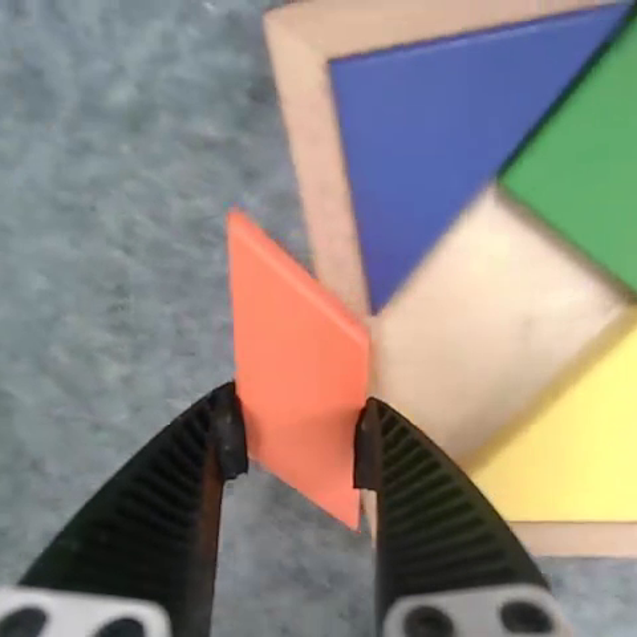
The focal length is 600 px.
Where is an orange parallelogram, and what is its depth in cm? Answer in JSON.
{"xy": [299, 358], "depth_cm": 12.4}
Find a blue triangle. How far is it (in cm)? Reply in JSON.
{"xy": [424, 120], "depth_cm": 11.5}
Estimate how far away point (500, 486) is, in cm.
14.5
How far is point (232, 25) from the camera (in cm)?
11.8
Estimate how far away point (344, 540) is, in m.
0.165
